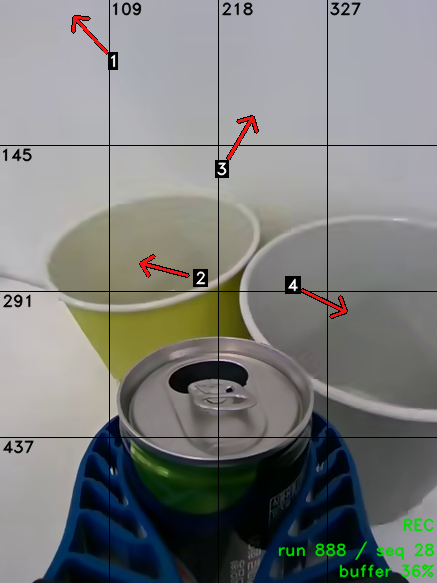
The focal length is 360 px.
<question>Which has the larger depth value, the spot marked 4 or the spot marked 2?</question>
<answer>The spot marked 2.</answer>
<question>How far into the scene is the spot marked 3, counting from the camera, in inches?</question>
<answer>Roughly 12.8 inches.</answer>
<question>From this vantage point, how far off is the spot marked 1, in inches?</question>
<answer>Roughly 13.4 inches.</answer>
